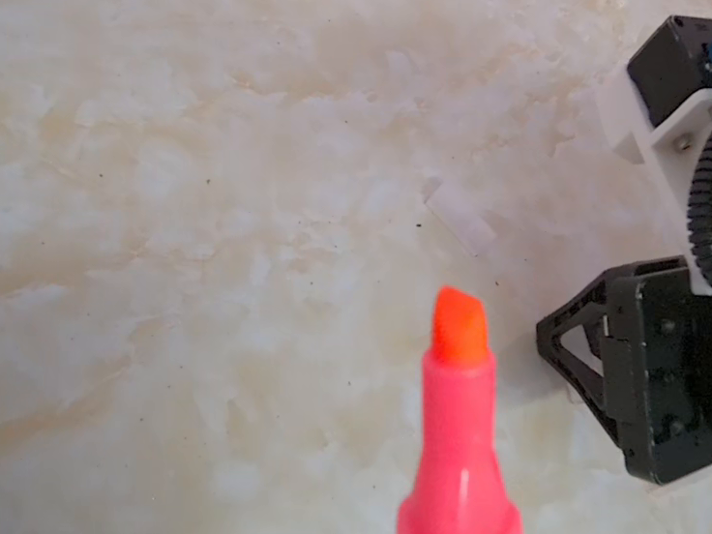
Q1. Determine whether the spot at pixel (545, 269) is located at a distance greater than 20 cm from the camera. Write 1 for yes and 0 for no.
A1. 1

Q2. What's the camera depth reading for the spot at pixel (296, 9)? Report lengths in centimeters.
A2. Around 34.8 cm.

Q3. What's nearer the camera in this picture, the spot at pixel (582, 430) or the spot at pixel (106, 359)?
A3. The spot at pixel (106, 359).

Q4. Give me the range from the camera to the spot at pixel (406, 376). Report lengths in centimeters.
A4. Around 28.1 cm.

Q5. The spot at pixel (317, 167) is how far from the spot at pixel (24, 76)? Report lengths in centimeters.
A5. Around 12.1 cm.

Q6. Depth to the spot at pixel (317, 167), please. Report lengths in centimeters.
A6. Around 31.2 cm.

